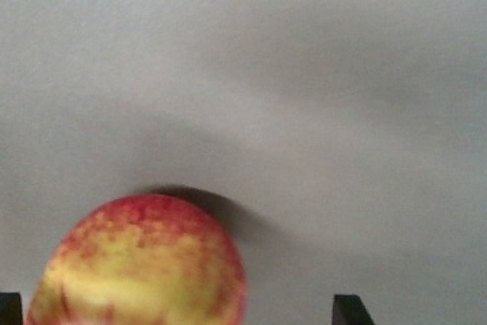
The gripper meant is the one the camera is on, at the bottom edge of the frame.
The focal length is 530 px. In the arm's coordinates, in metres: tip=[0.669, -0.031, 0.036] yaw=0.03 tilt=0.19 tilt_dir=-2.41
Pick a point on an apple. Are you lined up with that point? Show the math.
Apple: pixel (134, 316)
Spot straight below the gripper: (177, 323)
Error right in the image ≈ -0.007 m
Error up in the image ≈ 0.015 m
Image right, in the arm's axes = (cos(yaw), sin(yaw)) = (cos(0.03), sin(0.03)) = (1.000, 0.030)
Image up, in the arm's axes = (-sin(yaw), cos(yaw)) = (-0.030, 1.000)
Move = error right × image right + error up × image up = -0.007 × (1.000, 0.030) + 0.015 × (-0.030, 1.000) = (-0.007, 0.015) m
New position = tip + move = (0.669, -0.031) + (-0.007, 0.015) = (0.662, -0.016) m
Distance to move = √((-0.007)² + 0.015²) = 0.017 m
Lined up (within 0.02 m)? 0.017 < 0.02, so yes
